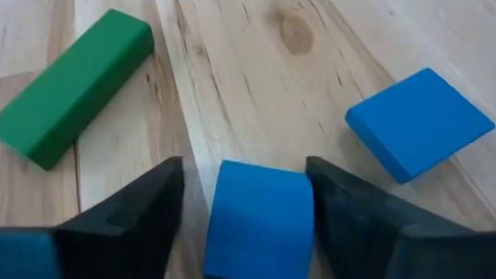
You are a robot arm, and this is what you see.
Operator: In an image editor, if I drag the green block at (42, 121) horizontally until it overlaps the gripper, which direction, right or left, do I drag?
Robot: right
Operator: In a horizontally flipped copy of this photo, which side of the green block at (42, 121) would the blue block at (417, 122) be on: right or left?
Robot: left
